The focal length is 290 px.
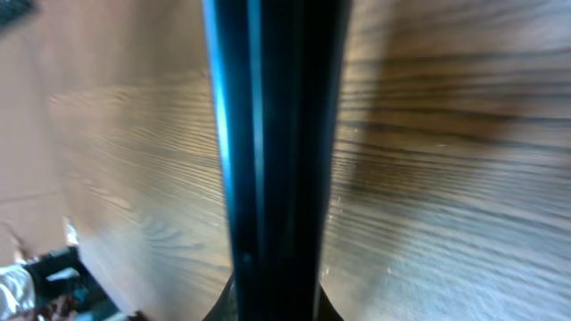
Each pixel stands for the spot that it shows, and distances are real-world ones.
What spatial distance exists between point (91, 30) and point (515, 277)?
499 mm

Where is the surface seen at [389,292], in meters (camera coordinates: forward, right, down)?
(0.155, 0.057, 0.072)

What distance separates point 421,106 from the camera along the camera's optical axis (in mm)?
127

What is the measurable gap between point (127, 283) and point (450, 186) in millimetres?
561

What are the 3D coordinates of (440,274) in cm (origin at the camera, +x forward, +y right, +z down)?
(13.5, 7.4, 5.4)

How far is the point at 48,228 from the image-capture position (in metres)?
0.729

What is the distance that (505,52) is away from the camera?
4.10 inches

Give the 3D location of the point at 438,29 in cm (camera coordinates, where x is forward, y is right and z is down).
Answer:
(11.7, 6.3, -5.3)

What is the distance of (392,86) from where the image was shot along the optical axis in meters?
0.134

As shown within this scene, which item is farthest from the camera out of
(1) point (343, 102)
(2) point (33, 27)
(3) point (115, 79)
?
(2) point (33, 27)

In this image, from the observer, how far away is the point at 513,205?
0.365 ft

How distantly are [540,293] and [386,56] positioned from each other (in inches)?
4.48

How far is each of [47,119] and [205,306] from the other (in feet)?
2.224

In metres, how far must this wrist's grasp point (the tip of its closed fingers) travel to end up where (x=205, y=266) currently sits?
0.225

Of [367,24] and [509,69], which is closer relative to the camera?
[509,69]

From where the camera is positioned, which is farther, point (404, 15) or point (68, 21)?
point (68, 21)

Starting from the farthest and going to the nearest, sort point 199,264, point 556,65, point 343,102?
point 199,264
point 343,102
point 556,65

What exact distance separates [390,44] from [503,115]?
0.055m

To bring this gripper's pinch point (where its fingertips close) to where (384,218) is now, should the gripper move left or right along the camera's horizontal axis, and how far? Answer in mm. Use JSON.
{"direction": "right", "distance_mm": 52}

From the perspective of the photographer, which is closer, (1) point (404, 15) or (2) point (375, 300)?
(1) point (404, 15)

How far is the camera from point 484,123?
0.369ft

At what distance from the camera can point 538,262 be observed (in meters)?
0.109

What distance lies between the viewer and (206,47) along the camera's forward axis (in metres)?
0.223

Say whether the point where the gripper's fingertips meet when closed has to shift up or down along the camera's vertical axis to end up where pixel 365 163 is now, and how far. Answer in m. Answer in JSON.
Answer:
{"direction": "up", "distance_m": 0.033}

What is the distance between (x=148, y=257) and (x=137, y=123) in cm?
19.3

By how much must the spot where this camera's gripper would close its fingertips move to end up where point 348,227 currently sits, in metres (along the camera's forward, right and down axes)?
(0.071, 0.038, 0.004)

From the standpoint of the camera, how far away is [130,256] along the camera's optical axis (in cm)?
46.3
